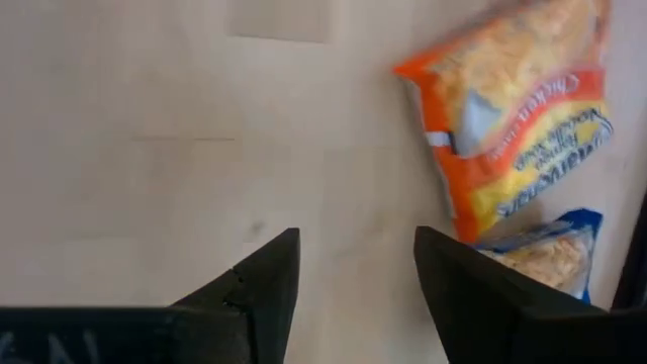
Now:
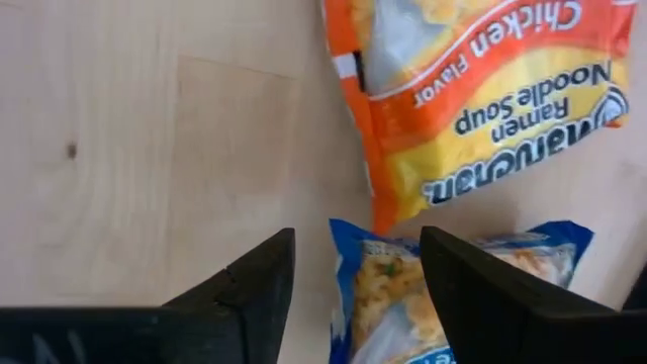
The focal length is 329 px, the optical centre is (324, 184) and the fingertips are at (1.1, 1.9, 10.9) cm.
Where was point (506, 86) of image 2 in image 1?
[541, 134]
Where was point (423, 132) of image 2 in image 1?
[496, 174]
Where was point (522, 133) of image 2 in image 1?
[552, 161]
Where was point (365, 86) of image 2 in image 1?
[456, 151]
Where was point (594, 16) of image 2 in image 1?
[586, 81]
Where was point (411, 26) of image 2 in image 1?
[486, 112]
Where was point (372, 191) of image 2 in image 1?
[455, 215]
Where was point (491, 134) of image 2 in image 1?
[535, 166]
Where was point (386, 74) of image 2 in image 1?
[473, 142]
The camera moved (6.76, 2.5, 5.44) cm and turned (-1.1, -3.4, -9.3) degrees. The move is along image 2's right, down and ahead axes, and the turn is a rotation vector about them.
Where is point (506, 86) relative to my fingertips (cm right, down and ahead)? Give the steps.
Same point in image 1: (541, 134)
Lens distortion: small
Corrected for the turn = (541, 134) rotated by (1.1, 3.4, 9.3) degrees = (577, 164)
Parallax in y = 164 - 86 = 78 px
Pixels from centre = 164 - 184 = -20 px
Depth = (focal length * move down - pixels from centre * move ahead) / parallax = (329 * 2.5 - (-20) * 5.44) / 78 = (822.5 - (-108.8)) / 78 = 931.3 / 78 = 11.9 cm
Right of the camera = (x - centre x) * depth / focal length = (506 - 324) * 11.9 / 329 = 6.6 cm
Down from the camera = (y - centre y) * depth / focal length = (86 - 184) * 11.9 / 329 = -3.5 cm
From the fingertips = (right, down, depth) - fingertips = (6.6, -3.5, 11.9) - (1.1, 1.9, 10.9) = (5.5, -5.4, 1.0) cm
Between the fingers? no
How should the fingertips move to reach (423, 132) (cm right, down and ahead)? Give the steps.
Same point in image 1: (496, 174)
Lens distortion: small
Corrected for the turn = (496, 174) rotated by (1.1, 3.4, 9.3) degrees = (521, 198)
Parallax in x = 521 - 423 = 98 px
Pixels from centre = 521 - 324 = 197 px
Depth = (focal length * move right - pixels from centre * move ahead) / parallax = (329 * 6.76 - 197 * 5.44) / 98 = (2224.04 - 1071.68) / 98 = 1152.36 / 98 = 11.8 cm
Right of the camera = (x - centre x) * depth / focal length = (423 - 324) * 11.8 / 329 = 3.6 cm
Down from the camera = (y - centre y) * depth / focal length = (132 - 184) * 11.8 / 329 = -1.9 cm
From the fingertips = (right, down, depth) - fingertips = (3.6, -1.9, 11.8) - (1.1, 1.9, 10.9) = (2.5, -3.8, 0.9) cm
Between the fingers? no
